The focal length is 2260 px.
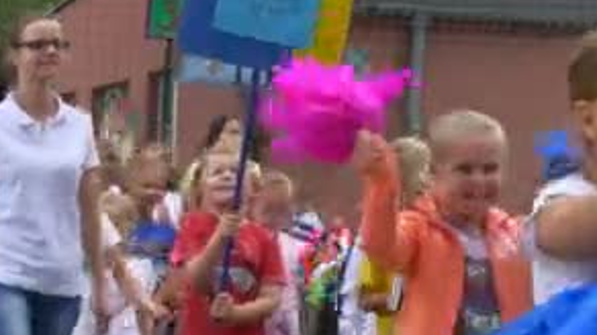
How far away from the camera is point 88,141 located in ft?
27.1

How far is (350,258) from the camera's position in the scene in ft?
34.2

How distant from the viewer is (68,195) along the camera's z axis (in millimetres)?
8092

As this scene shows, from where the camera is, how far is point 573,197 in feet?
12.9

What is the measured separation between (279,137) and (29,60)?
2.29 m

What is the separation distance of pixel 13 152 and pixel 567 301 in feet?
14.7

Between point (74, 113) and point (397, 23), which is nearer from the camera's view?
point (74, 113)

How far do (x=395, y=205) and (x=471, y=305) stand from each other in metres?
0.47

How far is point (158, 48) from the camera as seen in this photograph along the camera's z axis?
93.7 ft

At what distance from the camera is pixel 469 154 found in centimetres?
638

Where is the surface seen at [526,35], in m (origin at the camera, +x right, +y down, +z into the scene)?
(2.83, -1.64, 28.08)

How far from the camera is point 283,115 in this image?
598 centimetres

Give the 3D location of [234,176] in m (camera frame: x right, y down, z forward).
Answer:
(-0.26, 0.04, 9.03)

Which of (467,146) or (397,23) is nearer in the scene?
(467,146)

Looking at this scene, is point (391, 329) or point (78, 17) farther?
point (78, 17)

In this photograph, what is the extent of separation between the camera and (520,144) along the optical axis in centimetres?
2770

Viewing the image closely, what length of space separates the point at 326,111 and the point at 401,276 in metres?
0.92

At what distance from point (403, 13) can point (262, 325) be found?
18432 mm

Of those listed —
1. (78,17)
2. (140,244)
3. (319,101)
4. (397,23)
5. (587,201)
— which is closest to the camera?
(587,201)

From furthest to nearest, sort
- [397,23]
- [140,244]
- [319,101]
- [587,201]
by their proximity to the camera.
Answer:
[397,23] > [140,244] > [319,101] > [587,201]

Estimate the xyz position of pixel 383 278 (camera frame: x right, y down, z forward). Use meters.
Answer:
(0.28, 0.37, 7.58)

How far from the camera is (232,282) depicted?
9.12 meters

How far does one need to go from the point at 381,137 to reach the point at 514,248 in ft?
2.51
